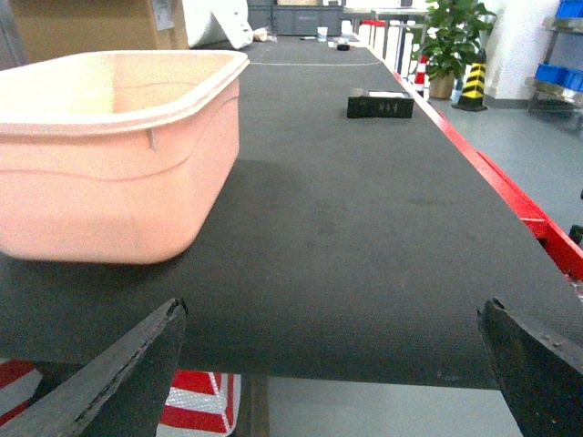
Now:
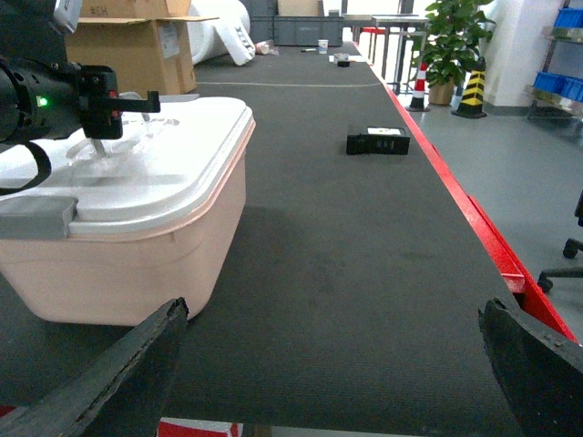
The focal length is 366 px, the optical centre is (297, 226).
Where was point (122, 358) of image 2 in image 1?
on the gripper
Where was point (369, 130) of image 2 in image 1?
[371, 94]
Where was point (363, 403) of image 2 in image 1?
[370, 342]
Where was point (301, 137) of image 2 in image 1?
[300, 105]
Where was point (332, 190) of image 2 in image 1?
[333, 147]
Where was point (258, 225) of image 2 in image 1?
[253, 176]
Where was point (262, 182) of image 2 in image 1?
[258, 141]
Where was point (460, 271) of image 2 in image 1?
[474, 216]
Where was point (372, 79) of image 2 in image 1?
[372, 60]
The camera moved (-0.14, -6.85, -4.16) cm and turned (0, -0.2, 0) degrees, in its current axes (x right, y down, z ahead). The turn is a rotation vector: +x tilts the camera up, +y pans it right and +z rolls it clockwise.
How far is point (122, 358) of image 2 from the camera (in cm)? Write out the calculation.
In image 1: it moves with the camera, so can't triangulate
Estimated depth ≈ 7.7 cm
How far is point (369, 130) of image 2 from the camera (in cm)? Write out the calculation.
In image 1: (371, 94)
Lens distortion: small
Without the rotation = (371, 94) rotated by (0, 0.2, 0) degrees = (372, 94)
Shift in y = 94 − 130 = -36 px
Pixels from centre = 94 − 226 = -132 px
Depth = (focal length × move down − pixels from centre × move ahead) / shift = (366 × (-6.85) − (-132) × (-4.16)) / (-36) = (-2507.1 − 549.12) / (-36) = -3056.22 / (-36) = 84.9 cm
